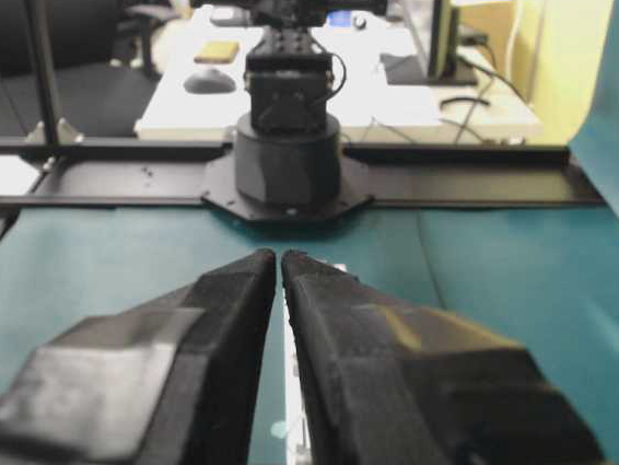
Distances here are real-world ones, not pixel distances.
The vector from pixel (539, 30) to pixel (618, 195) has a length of 1645 mm.
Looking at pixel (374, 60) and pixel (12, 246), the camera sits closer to pixel (12, 246).
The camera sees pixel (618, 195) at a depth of 837 mm.
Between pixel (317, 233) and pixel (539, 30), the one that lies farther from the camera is pixel (539, 30).
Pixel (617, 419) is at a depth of 544 mm.
